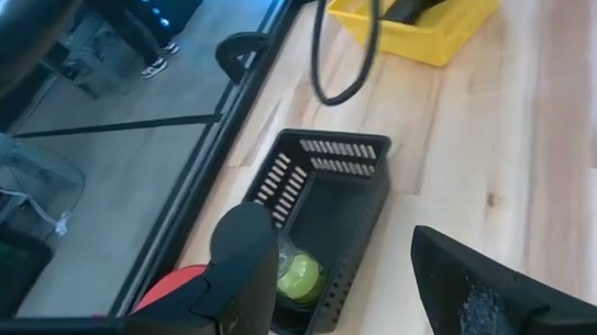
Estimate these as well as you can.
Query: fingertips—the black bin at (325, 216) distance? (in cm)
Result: Approx. 20.8 cm.
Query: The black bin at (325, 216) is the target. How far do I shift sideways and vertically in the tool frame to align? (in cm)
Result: Left: 0.3 cm / down: 8.3 cm.
